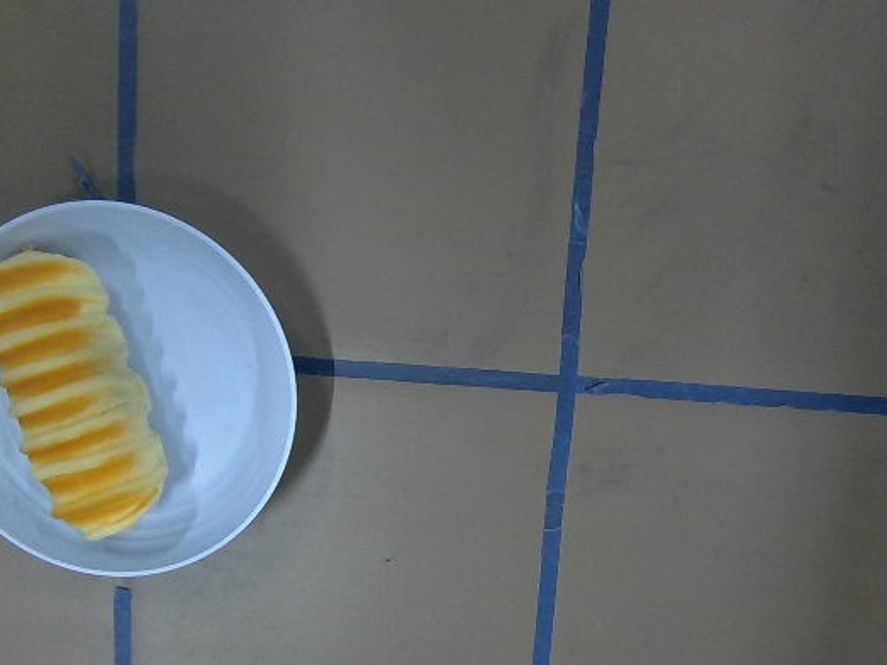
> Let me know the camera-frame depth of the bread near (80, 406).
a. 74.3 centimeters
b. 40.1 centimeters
b
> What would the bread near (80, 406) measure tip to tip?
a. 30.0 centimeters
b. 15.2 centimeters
b
